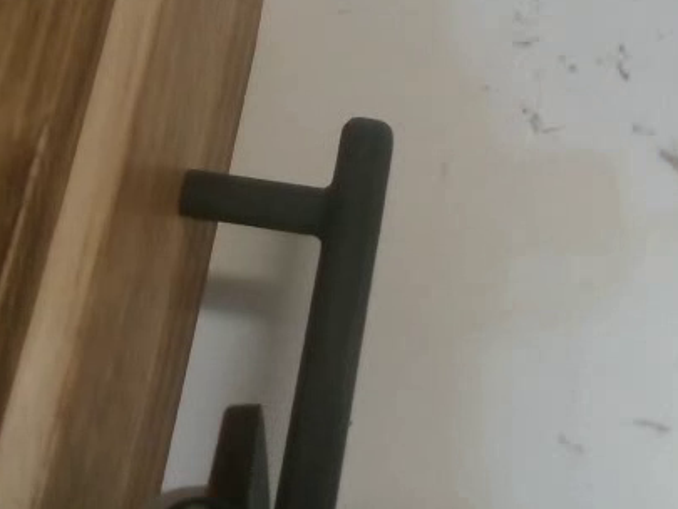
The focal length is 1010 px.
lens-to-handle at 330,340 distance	0.258 metres
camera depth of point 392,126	0.352 metres
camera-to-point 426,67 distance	0.359 metres
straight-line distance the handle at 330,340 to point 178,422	0.087 metres
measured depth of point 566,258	0.335 metres
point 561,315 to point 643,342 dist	0.026 metres
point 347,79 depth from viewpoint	0.358 metres
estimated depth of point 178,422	0.322 metres
